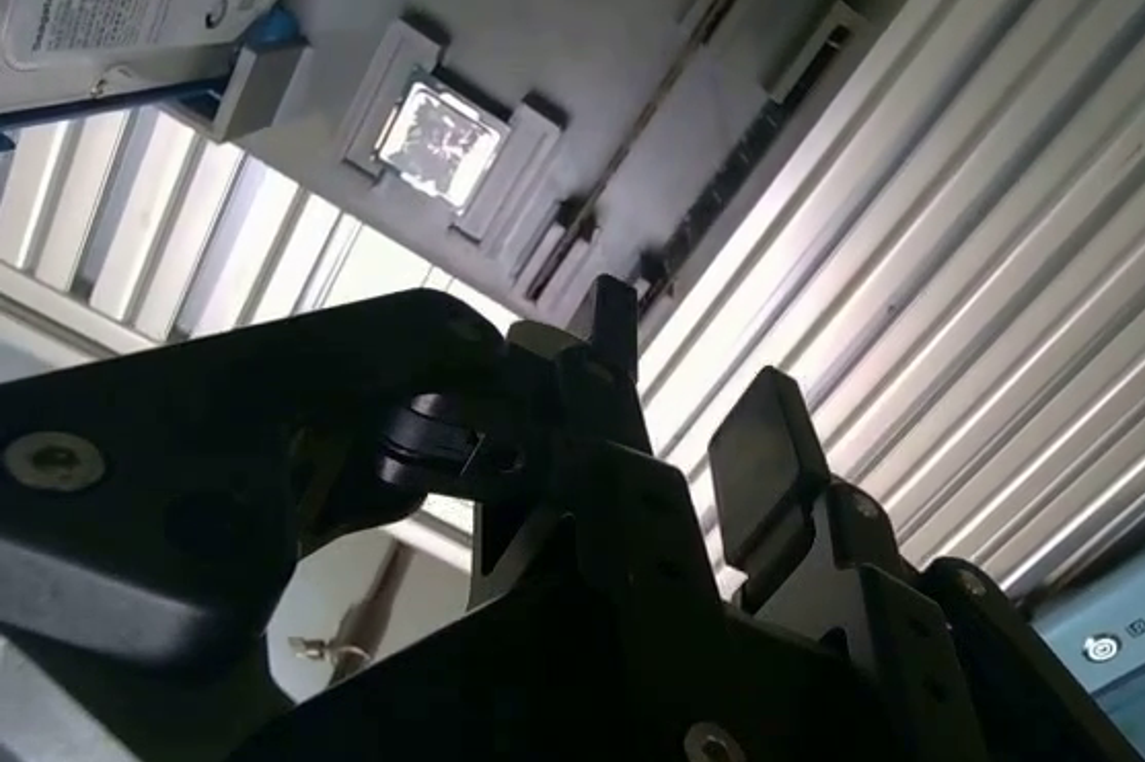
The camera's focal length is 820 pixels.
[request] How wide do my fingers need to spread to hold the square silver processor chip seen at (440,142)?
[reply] Maybe 1.4 inches.
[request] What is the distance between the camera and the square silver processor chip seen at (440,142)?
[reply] Looks like 10.9 inches.
